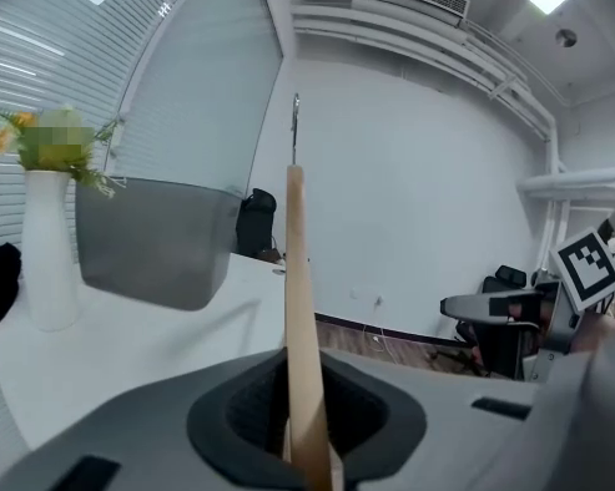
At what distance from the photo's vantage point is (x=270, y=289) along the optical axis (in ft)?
1.717

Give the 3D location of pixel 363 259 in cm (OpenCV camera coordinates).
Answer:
(52.0, 12.9, 170.2)

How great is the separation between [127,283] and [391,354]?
6.168 ft

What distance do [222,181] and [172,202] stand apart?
89.9 cm

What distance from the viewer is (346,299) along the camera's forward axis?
1762mm

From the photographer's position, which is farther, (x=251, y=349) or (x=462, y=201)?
(x=462, y=201)

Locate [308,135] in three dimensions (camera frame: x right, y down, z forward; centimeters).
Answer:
(1.6, -100.1, 158.6)

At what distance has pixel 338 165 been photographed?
1613mm

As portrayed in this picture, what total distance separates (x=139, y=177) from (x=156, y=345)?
60.5cm

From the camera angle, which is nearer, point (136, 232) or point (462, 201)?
point (136, 232)

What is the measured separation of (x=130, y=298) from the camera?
28.2 cm

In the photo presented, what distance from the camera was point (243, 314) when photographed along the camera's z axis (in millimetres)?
368

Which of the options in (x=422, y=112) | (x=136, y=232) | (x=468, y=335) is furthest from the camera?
(x=422, y=112)

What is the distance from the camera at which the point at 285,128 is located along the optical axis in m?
1.544

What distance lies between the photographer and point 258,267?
0.696 meters

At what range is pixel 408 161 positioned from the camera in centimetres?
157.3

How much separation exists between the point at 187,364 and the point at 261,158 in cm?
159.8

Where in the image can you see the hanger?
[297,305]
